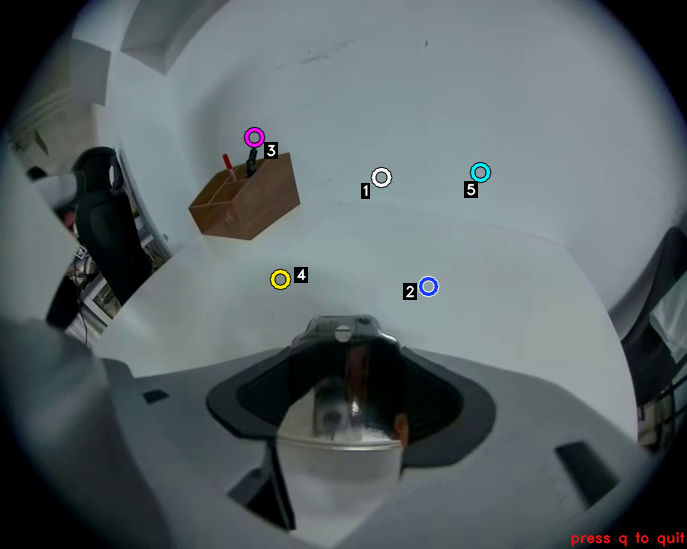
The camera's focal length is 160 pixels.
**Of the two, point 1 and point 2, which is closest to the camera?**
point 2

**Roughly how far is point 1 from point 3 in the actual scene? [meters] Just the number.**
0.304

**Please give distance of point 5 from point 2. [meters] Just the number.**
0.220

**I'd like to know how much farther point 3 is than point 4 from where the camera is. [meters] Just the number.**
0.072

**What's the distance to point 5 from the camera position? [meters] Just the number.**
0.194

